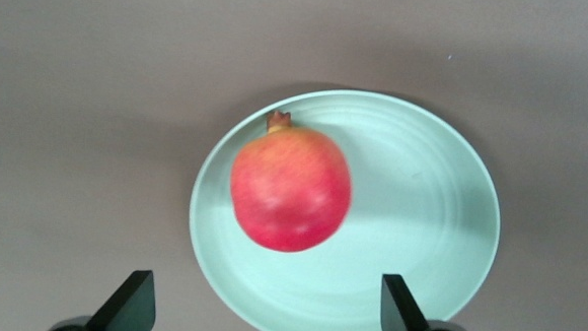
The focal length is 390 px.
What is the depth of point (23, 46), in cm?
30.1
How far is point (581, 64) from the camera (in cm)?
25.7
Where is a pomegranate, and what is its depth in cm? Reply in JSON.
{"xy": [291, 182], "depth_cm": 23.4}
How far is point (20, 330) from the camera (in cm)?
41.8
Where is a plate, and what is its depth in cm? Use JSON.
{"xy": [422, 222], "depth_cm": 30.6}
